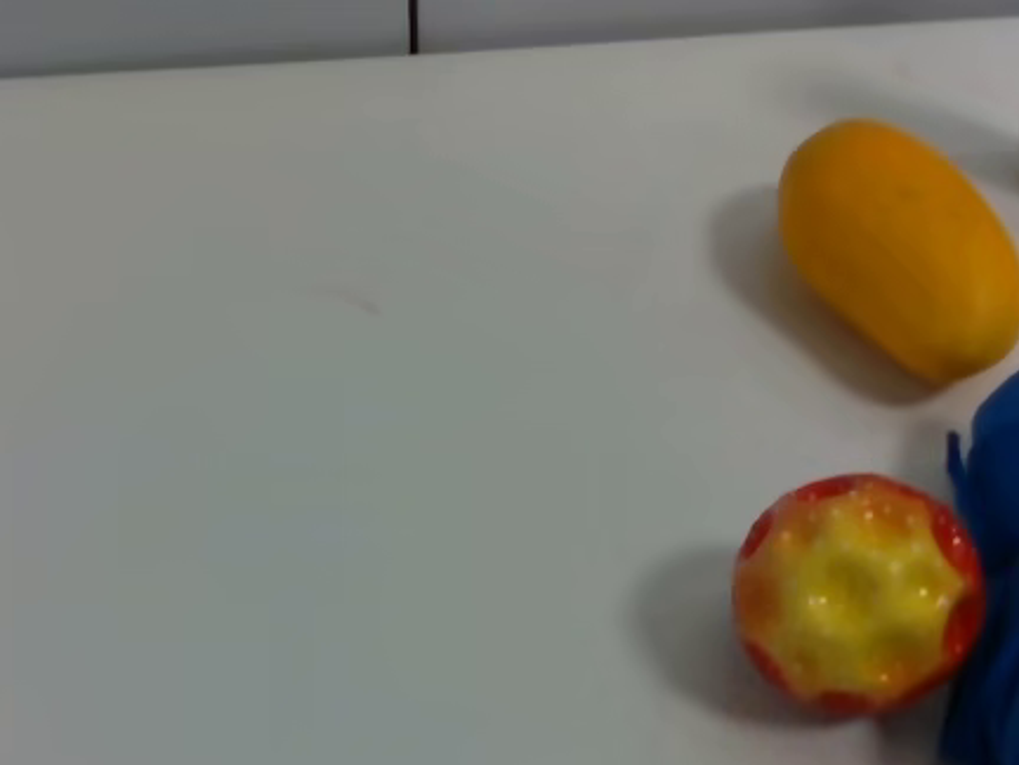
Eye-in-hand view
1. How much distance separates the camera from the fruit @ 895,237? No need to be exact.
20 inches or so.
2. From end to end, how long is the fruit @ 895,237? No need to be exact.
4 inches end to end.
